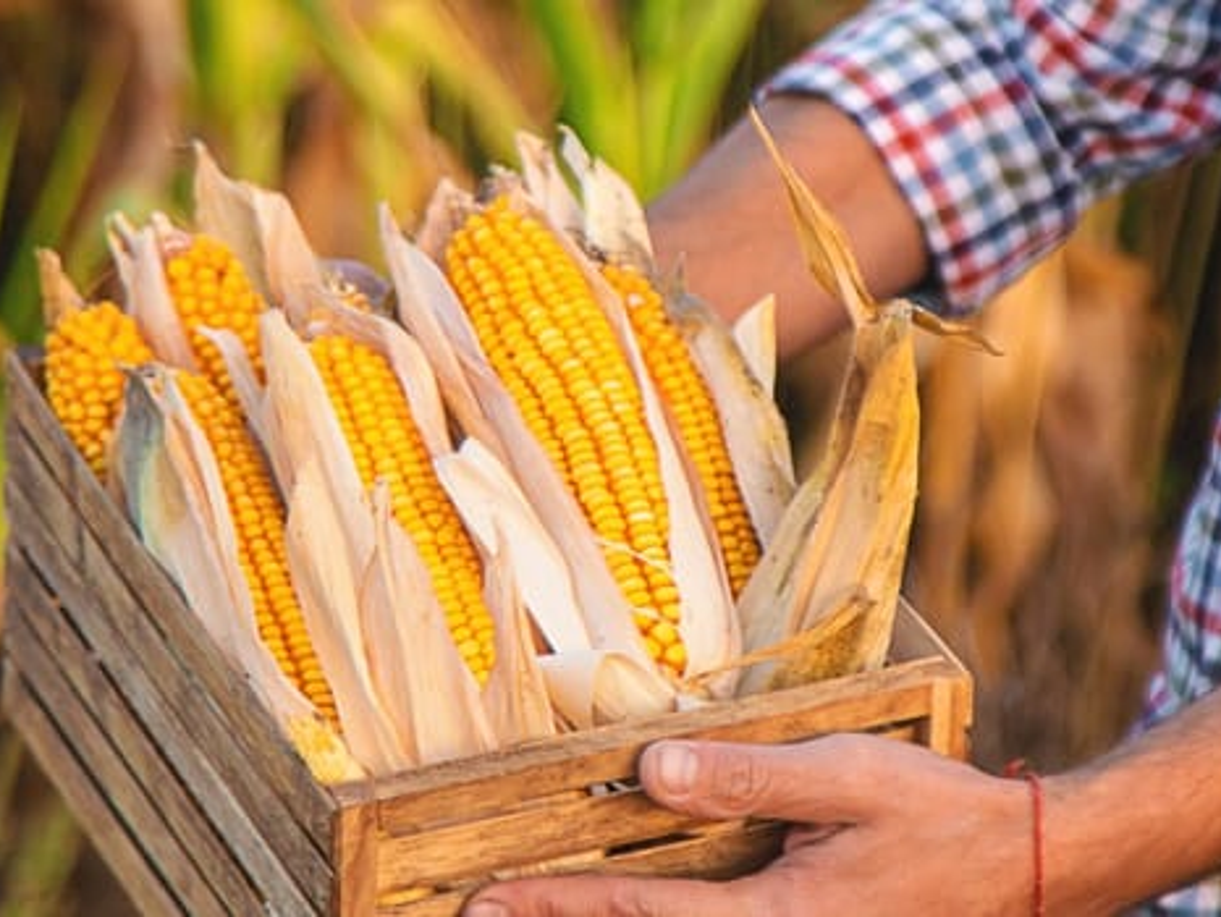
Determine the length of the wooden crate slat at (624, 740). Approximately 0.19 m.
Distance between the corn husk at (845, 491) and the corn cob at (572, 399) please Somewhere around 0.12 m.
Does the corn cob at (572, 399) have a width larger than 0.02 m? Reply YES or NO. YES
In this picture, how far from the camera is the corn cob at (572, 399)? I'd say 1.50 m.
